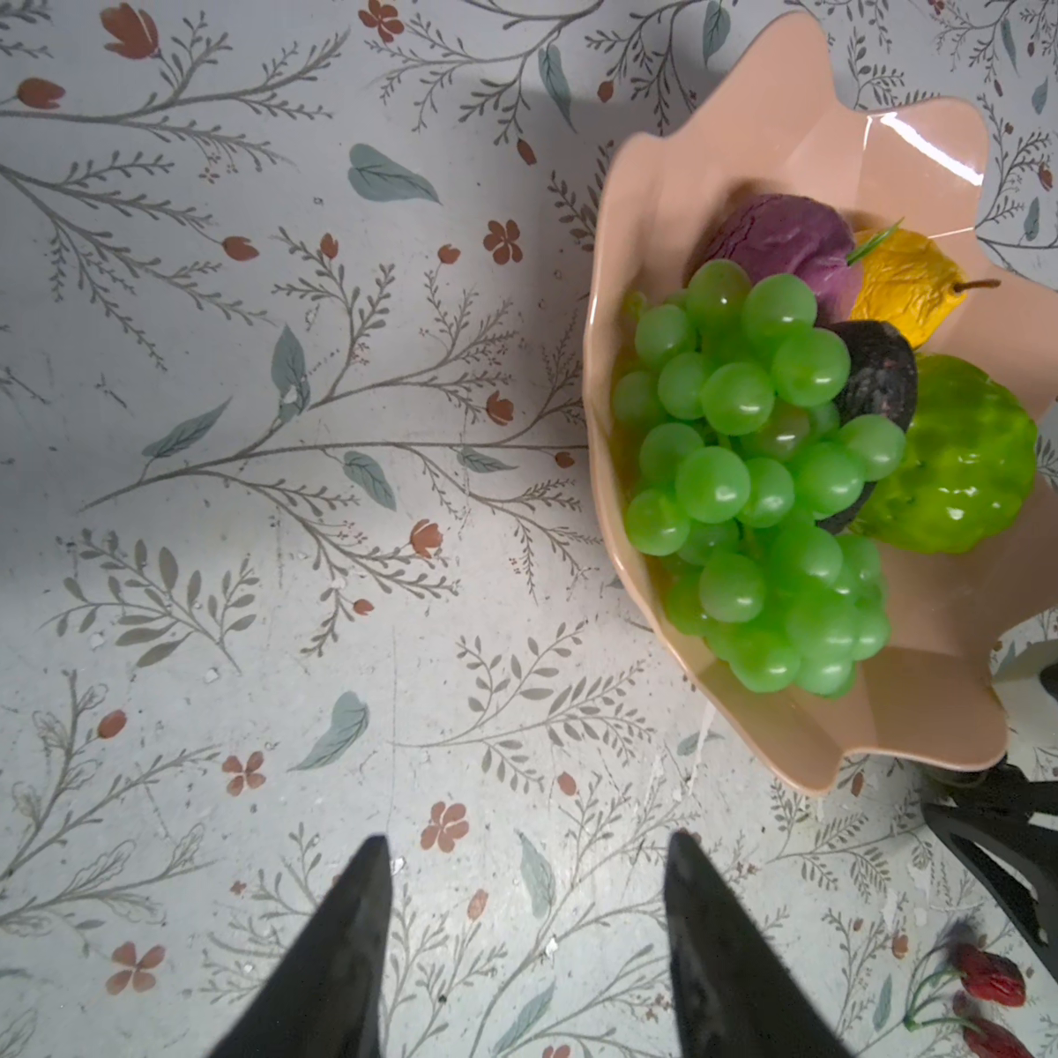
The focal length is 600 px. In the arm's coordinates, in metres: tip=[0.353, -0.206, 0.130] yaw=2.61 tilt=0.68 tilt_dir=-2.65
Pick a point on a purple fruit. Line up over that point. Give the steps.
Purple fruit: at (785, 233)
Spot straight below the gripper: (382, 727)
Error right in the image ≈ 0.122 m
Error up in the image ≈ 0.157 m
Image right, in the arm's axes = (cos(yaw), sin(yaw)) = (cos(2.61), sin(2.61)) = (-0.862, 0.507)
Image up, in the arm's axes = (-sin(yaw), cos(yaw)) = (-0.507, -0.862)
Move = error right · image right + error up · image up = 0.122 · (-0.862, 0.507) + 0.157 · (-0.507, -0.862) = (-0.185, -0.073) m
Goal = tip + move = (0.353, -0.206) + (-0.185, -0.073) = (0.168, -0.279) m
Distance to move = √((-0.185)² + (-0.073)²) = 0.199 m
Lined up to begin with (within 0.02 m)? 0.199 ≥ 0.02, so no
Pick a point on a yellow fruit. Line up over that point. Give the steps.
Yellow fruit: at (914, 288)
Spot straight below the gripper: (382, 727)
Error right in the image ≈ 0.178 m
Error up in the image ≈ 0.147 m
Image right, in the arm's axes = (cos(yaw), sin(yaw)) = (cos(2.61), sin(2.61)) = (-0.862, 0.507)
Image up, in the arm's axes = (-sin(yaw), cos(yaw)) = (-0.507, -0.862)
Move = error right · image right + error up · image up = 0.178 · (-0.862, 0.507) + 0.147 · (-0.507, -0.862) = (-0.228, -0.036) m
Goal = tip + move = (0.353, -0.206) + (-0.228, -0.036) = (0.125, -0.242) m
Distance to move = √((-0.228)² + (-0.036)²) = 0.231 m
Lined up to begin with (within 0.02 m)? 0.231 ≥ 0.02, so no
